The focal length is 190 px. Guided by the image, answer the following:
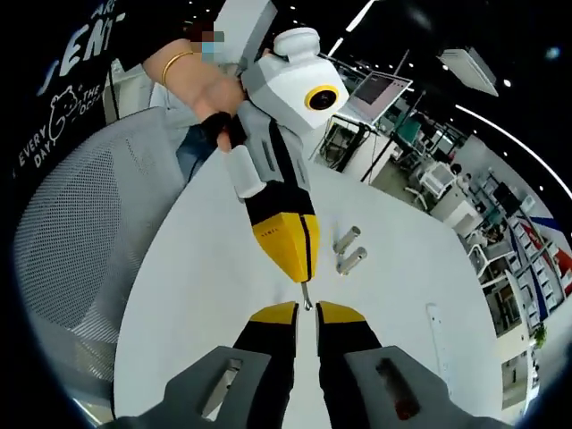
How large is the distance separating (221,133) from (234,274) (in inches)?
7.42

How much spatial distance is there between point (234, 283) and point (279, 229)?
0.175 m

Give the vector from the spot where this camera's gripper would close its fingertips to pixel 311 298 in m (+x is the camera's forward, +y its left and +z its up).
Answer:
(0.145, -0.016, -0.061)

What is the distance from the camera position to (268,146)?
0.122 meters

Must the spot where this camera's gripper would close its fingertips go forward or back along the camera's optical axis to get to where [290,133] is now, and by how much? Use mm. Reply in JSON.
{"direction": "forward", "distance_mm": 38}

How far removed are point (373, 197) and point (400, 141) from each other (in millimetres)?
1505

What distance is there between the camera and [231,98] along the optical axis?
12.2 centimetres

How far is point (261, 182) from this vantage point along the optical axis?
0.356 ft

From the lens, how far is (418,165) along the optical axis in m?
3.323

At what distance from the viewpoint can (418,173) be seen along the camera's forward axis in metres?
3.007

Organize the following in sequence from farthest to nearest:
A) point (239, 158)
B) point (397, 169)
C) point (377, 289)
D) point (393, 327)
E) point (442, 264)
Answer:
1. point (397, 169)
2. point (442, 264)
3. point (377, 289)
4. point (393, 327)
5. point (239, 158)

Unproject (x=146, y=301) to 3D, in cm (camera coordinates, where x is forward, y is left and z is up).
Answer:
(16.7, 19.6, -10.7)

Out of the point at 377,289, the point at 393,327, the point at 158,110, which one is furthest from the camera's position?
the point at 377,289

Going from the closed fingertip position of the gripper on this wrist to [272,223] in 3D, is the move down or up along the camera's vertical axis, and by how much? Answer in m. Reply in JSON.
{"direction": "up", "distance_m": 0.059}

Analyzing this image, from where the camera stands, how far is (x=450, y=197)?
8.320 ft

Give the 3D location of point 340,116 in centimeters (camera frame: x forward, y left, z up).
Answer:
(54.8, -13.6, 33.4)

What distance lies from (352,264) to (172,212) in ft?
1.056

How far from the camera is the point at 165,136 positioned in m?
0.251

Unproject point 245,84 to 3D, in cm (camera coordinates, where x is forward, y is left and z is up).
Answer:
(11.3, 4.0, 10.1)

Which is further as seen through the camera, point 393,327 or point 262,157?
point 393,327

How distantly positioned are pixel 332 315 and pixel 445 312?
0.503m

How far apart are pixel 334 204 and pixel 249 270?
282 millimetres

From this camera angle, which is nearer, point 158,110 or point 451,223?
point 158,110

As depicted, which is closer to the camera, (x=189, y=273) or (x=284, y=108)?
(x=284, y=108)

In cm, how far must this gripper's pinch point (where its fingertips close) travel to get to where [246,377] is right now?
8.7

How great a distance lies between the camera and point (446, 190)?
267.8 cm

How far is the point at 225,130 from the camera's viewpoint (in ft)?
0.495
